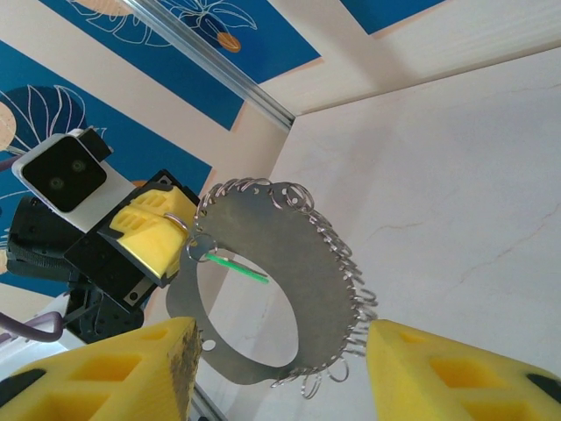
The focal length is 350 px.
From where the picture was taken, pixel <59, 254> is about 29.6cm away.
Measured from the camera, the farther of pixel <206, 383> and pixel <335, 20> is pixel <206, 383>.
The distance separating pixel <206, 383> and pixel <59, 254> is roughly 53.9cm.
The z-distance from the camera to pixel <103, 324> is 33.2cm.
The distance from the camera to pixel <172, 281> is 22.1cm.
From the lens, pixel <432, 326> is about 43.1cm away.
The scene depth at pixel <231, 337> is 73.1cm.
The 3D distance between pixel <231, 337> and pixel <172, 281> comes to 55.8cm.
